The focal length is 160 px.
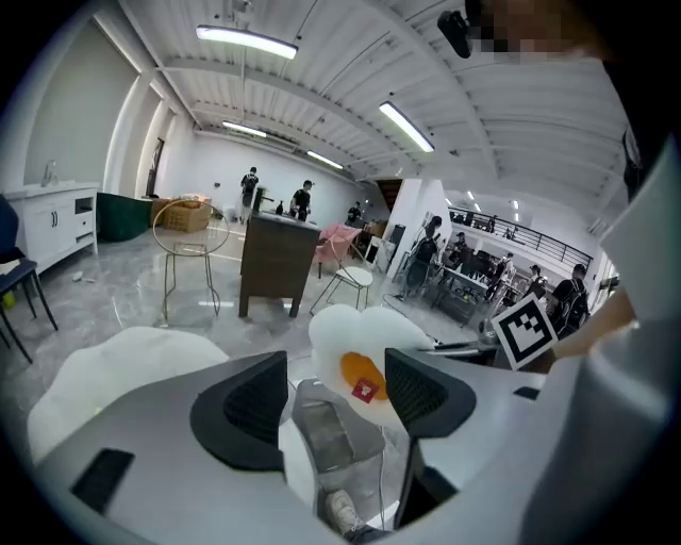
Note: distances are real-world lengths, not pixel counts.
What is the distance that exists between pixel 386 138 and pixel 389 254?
260.6 centimetres

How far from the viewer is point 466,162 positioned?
2.175m

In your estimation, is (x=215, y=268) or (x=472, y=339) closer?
(x=215, y=268)

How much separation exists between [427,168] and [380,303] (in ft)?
11.301

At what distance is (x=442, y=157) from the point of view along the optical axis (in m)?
2.447

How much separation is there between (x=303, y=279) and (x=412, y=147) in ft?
11.707

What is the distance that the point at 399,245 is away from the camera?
3.676 m

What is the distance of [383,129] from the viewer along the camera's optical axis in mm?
2404

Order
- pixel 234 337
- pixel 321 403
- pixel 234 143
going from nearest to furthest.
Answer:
pixel 321 403
pixel 234 337
pixel 234 143

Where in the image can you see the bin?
(329,436)

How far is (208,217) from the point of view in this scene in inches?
109.86

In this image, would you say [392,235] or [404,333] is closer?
[404,333]

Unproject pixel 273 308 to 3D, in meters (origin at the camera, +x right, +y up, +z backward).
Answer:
(-0.526, -0.299, -1.338)

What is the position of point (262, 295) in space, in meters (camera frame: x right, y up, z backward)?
(-0.515, -0.154, -1.088)

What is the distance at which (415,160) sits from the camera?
3.086m

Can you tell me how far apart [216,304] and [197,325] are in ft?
0.891

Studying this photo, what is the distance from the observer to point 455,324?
7.384 feet

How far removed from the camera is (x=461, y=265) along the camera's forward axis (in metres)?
2.528
